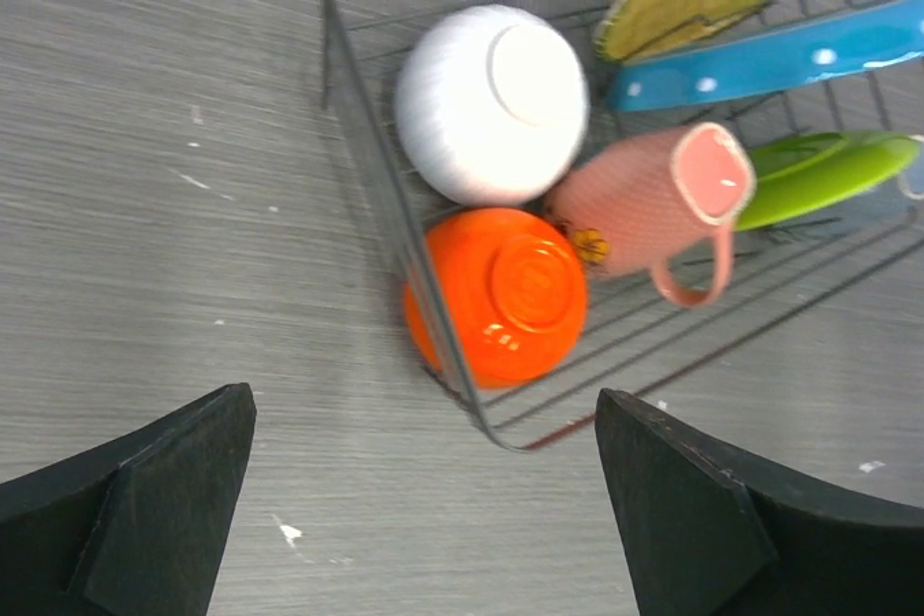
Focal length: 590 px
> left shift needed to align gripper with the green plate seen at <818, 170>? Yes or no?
no
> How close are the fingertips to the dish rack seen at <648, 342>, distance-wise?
It's 33.1 cm.
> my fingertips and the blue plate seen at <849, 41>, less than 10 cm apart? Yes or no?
no
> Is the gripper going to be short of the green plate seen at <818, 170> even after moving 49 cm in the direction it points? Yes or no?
no
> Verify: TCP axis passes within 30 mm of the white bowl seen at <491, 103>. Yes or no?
no
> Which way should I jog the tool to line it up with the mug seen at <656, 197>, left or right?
The answer is right.
